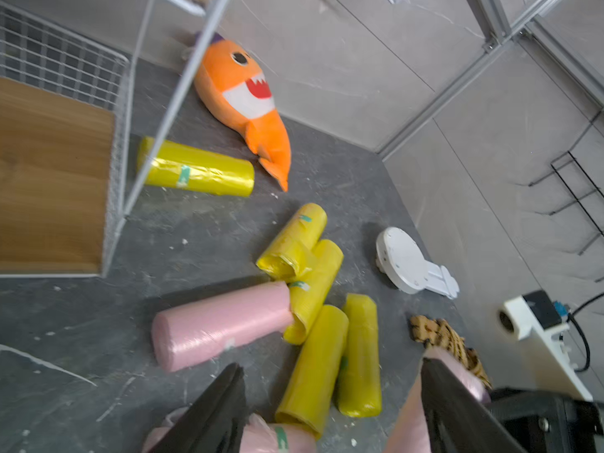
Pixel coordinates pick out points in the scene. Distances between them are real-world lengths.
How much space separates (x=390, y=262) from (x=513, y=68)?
587mm

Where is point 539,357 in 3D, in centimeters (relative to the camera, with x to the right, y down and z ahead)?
(19.1, 9.9, 20.4)

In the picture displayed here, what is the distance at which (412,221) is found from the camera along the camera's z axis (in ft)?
2.515

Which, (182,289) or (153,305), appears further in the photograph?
(182,289)

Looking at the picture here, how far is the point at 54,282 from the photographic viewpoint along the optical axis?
0.256m

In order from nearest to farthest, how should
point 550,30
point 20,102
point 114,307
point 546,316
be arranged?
point 546,316 < point 114,307 < point 20,102 < point 550,30

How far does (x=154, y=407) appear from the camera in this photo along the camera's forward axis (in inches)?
9.82

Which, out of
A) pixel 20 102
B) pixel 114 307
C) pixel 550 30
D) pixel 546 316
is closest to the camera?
pixel 546 316

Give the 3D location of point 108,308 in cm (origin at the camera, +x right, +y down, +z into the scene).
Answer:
(-16.6, 6.7, 26.6)

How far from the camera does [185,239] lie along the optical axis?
1.117 feet

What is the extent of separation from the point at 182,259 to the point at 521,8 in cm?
86.4

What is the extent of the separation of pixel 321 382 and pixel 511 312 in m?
0.194

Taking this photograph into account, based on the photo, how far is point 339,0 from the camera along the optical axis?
0.485m

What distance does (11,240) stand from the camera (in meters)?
0.246

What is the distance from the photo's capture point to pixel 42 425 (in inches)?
8.40

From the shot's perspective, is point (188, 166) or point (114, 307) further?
point (188, 166)

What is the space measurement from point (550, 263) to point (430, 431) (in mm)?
718

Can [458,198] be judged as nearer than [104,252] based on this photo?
No

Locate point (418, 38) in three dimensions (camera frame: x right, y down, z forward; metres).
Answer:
(0.262, -0.393, 0.590)

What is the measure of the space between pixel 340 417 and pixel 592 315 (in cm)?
59.1

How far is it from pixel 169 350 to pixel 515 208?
0.755 meters

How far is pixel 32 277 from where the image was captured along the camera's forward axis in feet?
0.818

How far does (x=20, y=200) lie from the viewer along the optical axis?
0.261 meters
